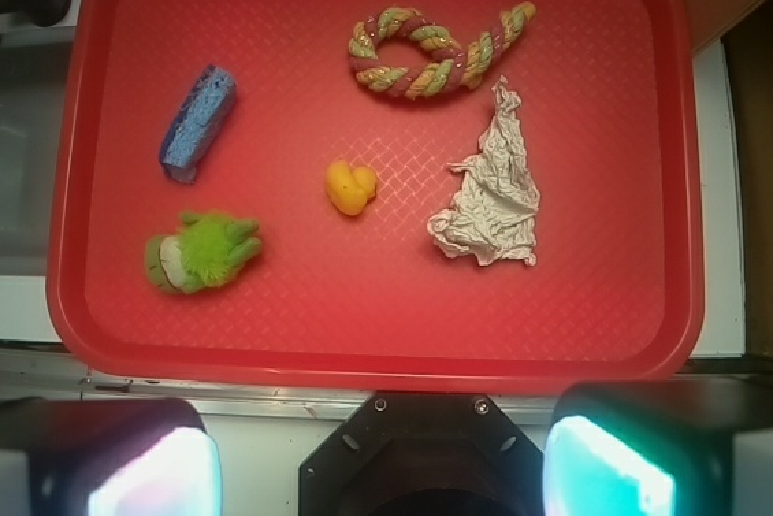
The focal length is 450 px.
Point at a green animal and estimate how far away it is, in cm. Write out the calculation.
Location: (215, 244)
Opposite edges: (145, 252), (259, 252)
Apparent size = 259 - 145 = 114 px
Physical size ≈ 6.7 cm
Depth = focal length * physical size / apparent size = 450 * 6.7 / 114 = 26.4 cm
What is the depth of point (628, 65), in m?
0.299
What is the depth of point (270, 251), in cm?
28.8
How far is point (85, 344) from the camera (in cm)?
27.2
